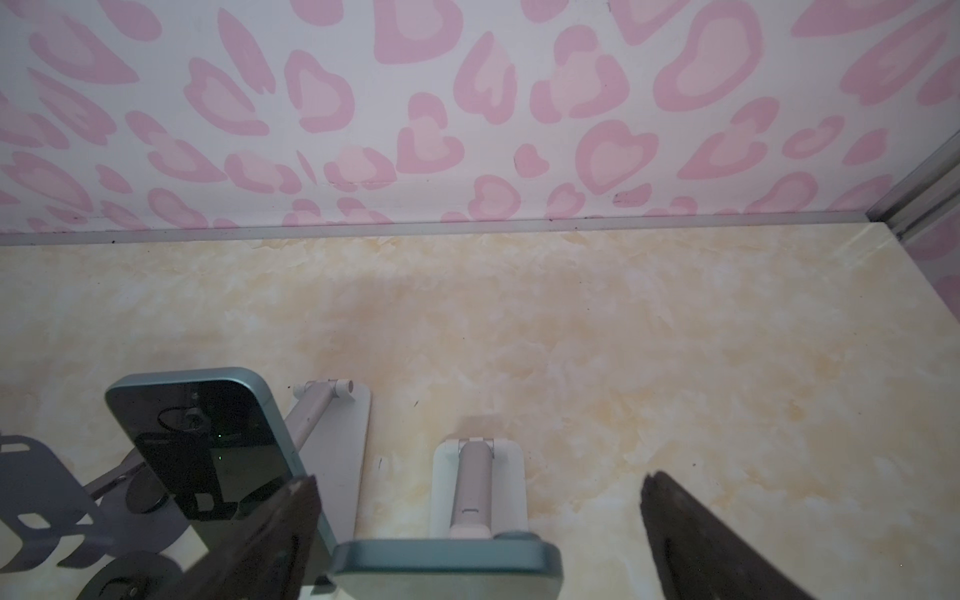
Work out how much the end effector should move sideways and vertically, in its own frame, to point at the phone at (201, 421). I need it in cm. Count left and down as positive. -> (12.2, 2.3)
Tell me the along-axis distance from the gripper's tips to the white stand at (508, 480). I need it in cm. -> 9.6
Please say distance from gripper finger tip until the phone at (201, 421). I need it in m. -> 0.133
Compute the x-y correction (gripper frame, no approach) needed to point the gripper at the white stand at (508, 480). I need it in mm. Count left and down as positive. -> (-21, 121)
